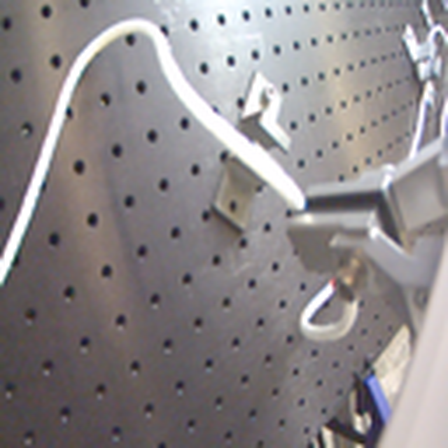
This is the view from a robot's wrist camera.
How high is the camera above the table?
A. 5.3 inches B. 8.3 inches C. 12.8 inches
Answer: B
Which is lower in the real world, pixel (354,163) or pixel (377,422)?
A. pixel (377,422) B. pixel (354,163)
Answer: B
